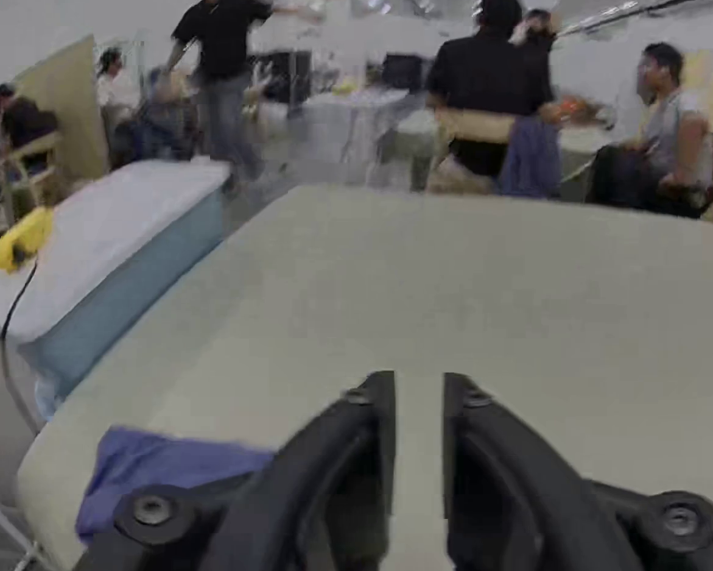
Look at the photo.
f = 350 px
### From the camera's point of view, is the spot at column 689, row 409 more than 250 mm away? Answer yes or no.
yes

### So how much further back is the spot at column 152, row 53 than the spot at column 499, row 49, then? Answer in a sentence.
The front-to-back separation from the spot at column 499, row 49 back to the spot at column 152, row 53 is 2325 mm.

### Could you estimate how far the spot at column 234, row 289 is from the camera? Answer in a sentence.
From where the picture was taken, the spot at column 234, row 289 is about 672 mm away.

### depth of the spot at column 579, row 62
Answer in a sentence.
Looking through the camera, the spot at column 579, row 62 is about 4797 mm away.

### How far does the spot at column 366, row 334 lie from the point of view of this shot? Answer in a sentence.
From the viewpoint of this photo, the spot at column 366, row 334 is 565 mm away.

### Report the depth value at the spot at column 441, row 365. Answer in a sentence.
Judging by eye, the spot at column 441, row 365 is 497 mm from the camera.

